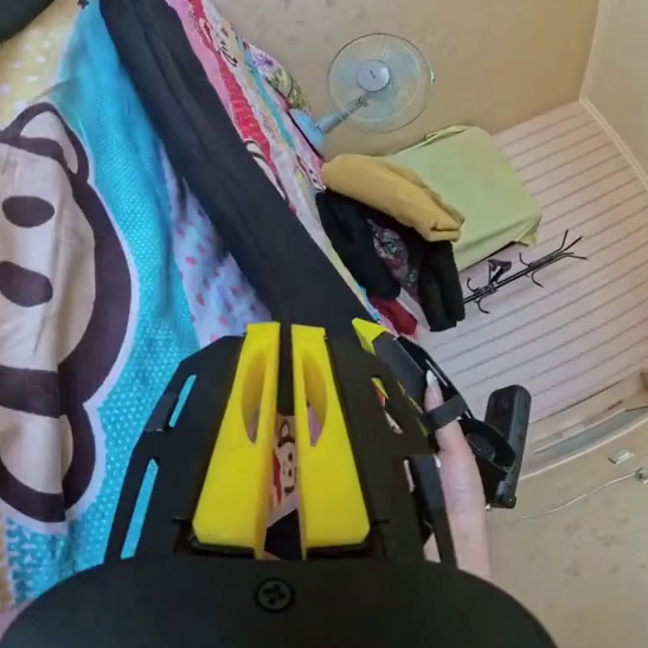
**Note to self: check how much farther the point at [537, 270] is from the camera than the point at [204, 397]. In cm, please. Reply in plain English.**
The additional distance from the camera to the point at [537, 270], beyond the point at [204, 397], is 230.0 cm.

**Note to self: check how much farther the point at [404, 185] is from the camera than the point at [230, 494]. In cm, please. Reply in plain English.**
The additional distance from the camera to the point at [404, 185], beyond the point at [230, 494], is 81.7 cm.

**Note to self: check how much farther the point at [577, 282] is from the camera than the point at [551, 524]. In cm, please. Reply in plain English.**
The additional distance from the camera to the point at [577, 282], beyond the point at [551, 524], is 115.5 cm.

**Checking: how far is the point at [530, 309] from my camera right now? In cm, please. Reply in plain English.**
In camera coordinates, the point at [530, 309] has a depth of 247.1 cm.

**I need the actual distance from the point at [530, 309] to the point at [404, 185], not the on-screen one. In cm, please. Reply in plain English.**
The distance from the point at [530, 309] to the point at [404, 185] is 216.5 cm.

